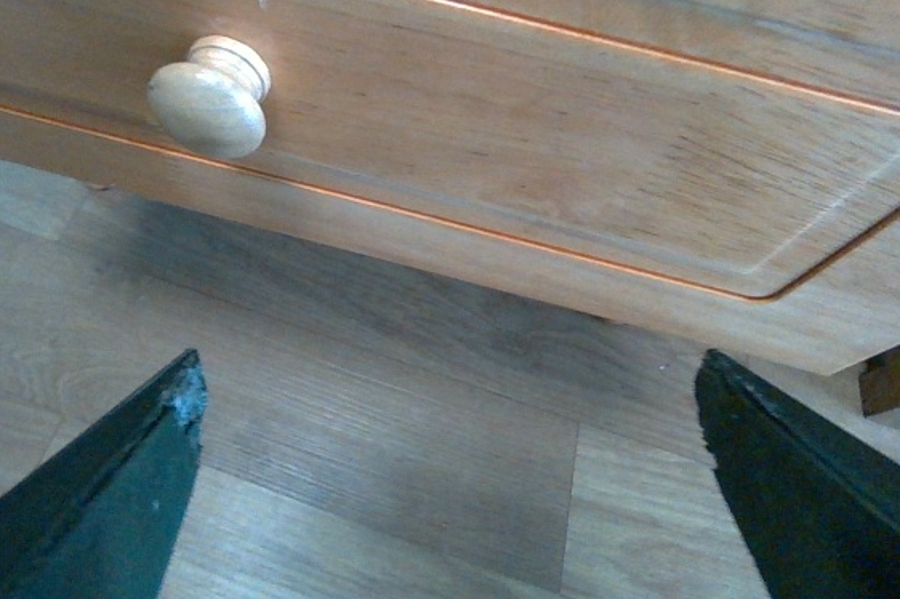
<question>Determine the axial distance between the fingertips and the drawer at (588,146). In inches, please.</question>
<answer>Roughly 2.0 inches</answer>
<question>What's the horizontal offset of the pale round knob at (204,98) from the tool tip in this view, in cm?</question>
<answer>Left by 4.6 centimeters</answer>
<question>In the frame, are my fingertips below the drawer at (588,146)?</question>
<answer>Yes</answer>
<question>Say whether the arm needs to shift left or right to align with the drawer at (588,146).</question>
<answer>Right</answer>
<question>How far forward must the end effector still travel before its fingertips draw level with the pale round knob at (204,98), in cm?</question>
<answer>Roughly 5.1 centimeters</answer>
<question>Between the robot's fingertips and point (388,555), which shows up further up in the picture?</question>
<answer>The robot's fingertips</answer>
